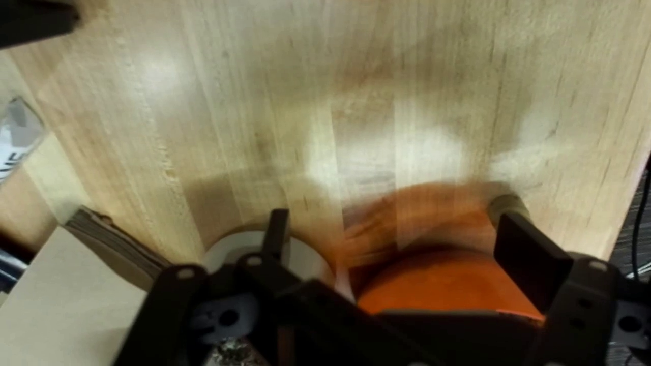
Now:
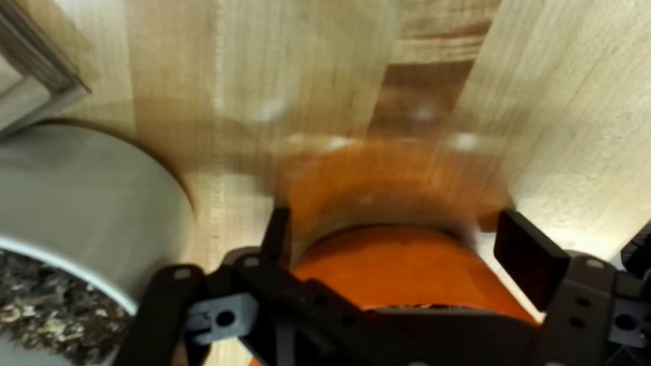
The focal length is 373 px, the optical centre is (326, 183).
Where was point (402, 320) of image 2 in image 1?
on the gripper
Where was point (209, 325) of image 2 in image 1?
on the gripper
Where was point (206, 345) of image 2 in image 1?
on the gripper
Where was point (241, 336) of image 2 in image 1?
on the gripper
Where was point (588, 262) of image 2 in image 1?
on the gripper
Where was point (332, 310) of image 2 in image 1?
on the gripper
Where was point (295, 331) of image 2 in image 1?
on the gripper
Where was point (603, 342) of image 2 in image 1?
on the gripper
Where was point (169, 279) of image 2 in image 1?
on the gripper
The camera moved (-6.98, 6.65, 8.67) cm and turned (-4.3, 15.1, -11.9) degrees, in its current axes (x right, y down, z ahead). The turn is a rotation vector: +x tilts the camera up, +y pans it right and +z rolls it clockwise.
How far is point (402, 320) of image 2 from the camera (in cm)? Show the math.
In image 1: it moves with the camera, so can't triangulate
Estimated depth ≈ 9.3 cm
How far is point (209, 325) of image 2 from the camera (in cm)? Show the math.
In image 1: it moves with the camera, so can't triangulate
Estimated depth ≈ 10.9 cm
